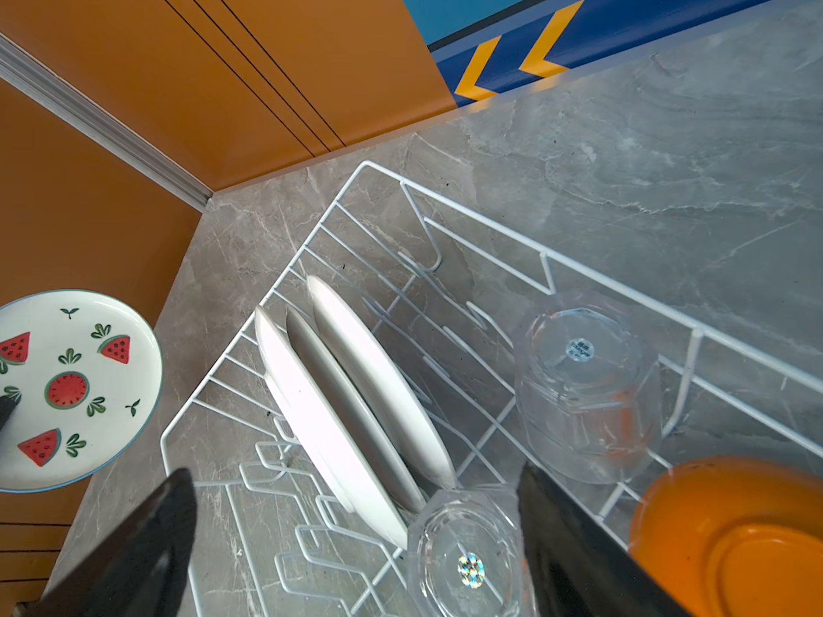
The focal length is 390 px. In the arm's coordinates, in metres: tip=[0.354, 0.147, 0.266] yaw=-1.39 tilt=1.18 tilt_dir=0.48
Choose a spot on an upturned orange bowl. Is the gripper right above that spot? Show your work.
Upturned orange bowl: at (780, 549)
Going straight down, the gripper lands at: (571, 532)
Gap right in the picture ≈ 0.093 m
Gap up in the picture ≈ -0.011 m
Picture right, in the arm's axes = (cos(yaw), sin(yaw)) = (cos(-1.39), sin(-1.39)) = (0.180, -0.984)
Picture up, in the arm's axes = (-sin(yaw), cos(yaw)) = (0.984, 0.180)
Move = gap right × picture right + gap up × picture up = 0.093 × (0.180, -0.984) + (-0.011) × (0.984, 0.180) = (0.006, -0.093) m
Goal = tip + move = (0.354, 0.147) + (0.006, -0.093) = (0.360, 0.054) m
Distance to move = √(0.006² + (-0.093)²) = 0.093 m
Lined up (within 0.02 m)? 0.093 ≥ 0.02, so no
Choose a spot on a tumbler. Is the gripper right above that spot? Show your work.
Tumbler: at (467, 555)
Going straight down, the gripper lands at: (571, 532)
Gap right in the picture ≈ -0.030 m
Gap up in the picture ≈ -0.012 m
Picture right, in the arm's axes = (cos(yaw), sin(yaw)) = (cos(-1.39), sin(-1.39)) = (0.180, -0.984)
Picture up, in the arm's axes = (-sin(yaw), cos(yaw)) = (0.984, 0.180)
Move = gap right × picture right + gap up × picture up = -0.030 × (0.180, -0.984) + (-0.012) × (0.984, 0.180) = (-0.017, 0.027) m
Goal = tip + move = (0.354, 0.147) + (-0.017, 0.027) = (0.337, 0.174) m
Distance to move = √((-0.017)² + 0.027²) = 0.032 m
Lined up (within 0.02 m)? 0.032 ≥ 0.02, so no
